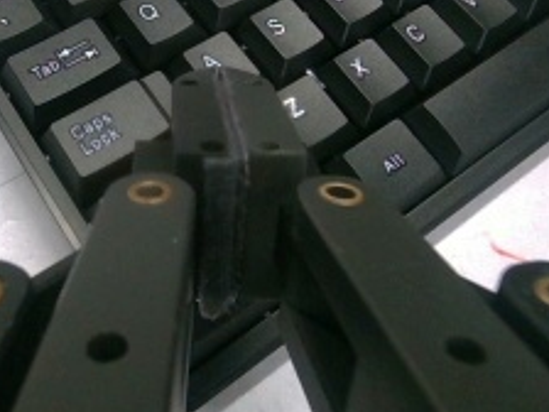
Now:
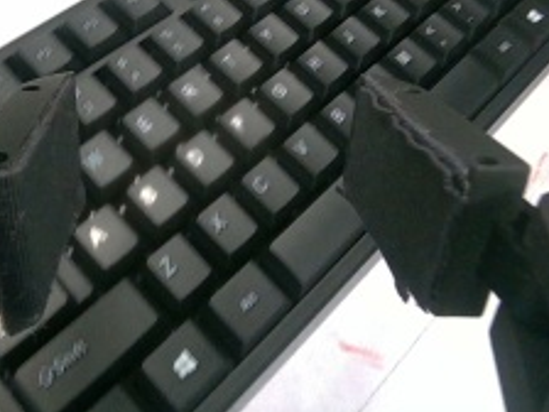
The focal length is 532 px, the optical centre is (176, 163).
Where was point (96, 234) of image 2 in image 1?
[209, 60]
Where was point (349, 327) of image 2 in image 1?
[503, 229]
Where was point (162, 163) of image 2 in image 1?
out of view
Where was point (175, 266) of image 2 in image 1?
[303, 108]
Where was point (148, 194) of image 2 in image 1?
[275, 25]
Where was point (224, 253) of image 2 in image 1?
[364, 103]
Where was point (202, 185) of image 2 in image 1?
[340, 26]
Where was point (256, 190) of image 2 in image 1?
[409, 37]
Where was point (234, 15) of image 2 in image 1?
out of view
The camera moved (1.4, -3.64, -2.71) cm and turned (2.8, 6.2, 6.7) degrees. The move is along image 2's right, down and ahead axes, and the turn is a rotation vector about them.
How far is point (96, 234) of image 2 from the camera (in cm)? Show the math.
Same point in image 1: (209, 60)
Lens distortion: small
With the camera's turn undone = (209, 60) rotated by (-2.8, -6.2, -6.7) degrees = (141, 87)
Disparity in y = 87 − 234 = -147 px
Pixels from centre = 87 − 163 = -76 px
Depth = (focal length × move down − pixels from centre × move ahead) ÷ disparity = (532 × (-3.64) − (-76) × (-2.71)) ÷ (-147) = (-1936.48 − 205.96) ÷ (-147) = -2142.44 ÷ (-147) = 14.6 cm
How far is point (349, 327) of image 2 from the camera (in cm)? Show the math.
Same point in image 1: (503, 229)
Lens distortion: small
With the camera's turn undone = (503, 229) rotated by (-2.8, -6.2, -6.7) degrees = (436, 217)
Disparity in y = 217 − 327 = -110 px
Pixels from centre = 217 − 163 = 54 px
Depth = (focal length × move down − pixels from centre × move ahead) ÷ disparity = (532 × (-3.64) − 54 × (-2.71)) ÷ (-110) = (-1936.48 − (-146.34)) ÷ (-110) = -1790.14 ÷ (-110) = 16.3 cm
